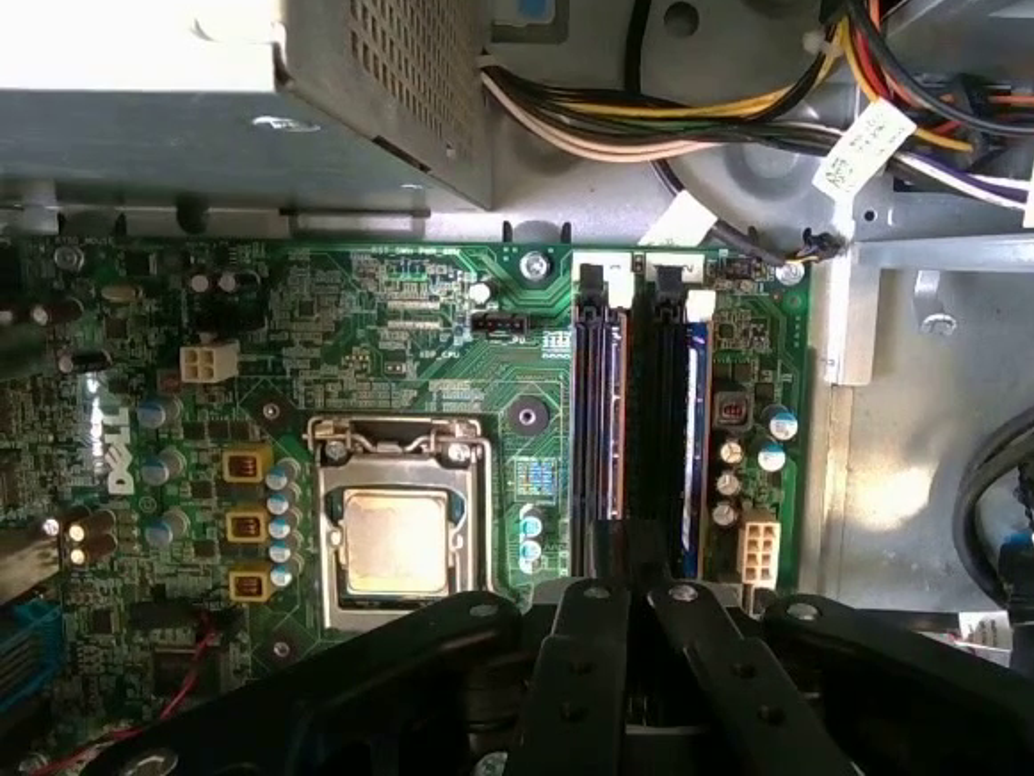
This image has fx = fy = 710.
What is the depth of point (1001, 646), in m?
0.198
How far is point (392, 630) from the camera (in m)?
0.103
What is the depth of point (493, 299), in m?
0.199
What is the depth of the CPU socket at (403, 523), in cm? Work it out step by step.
Real size ≈ 4.8 cm
Edge pixels: (319, 523), (483, 523)
Size in pixels = 483 − 319 = 164 px
Distance from the camera = focal length × real size ÷ size in pixels = 710 × 4.8 ÷ 164 = 20.8 cm
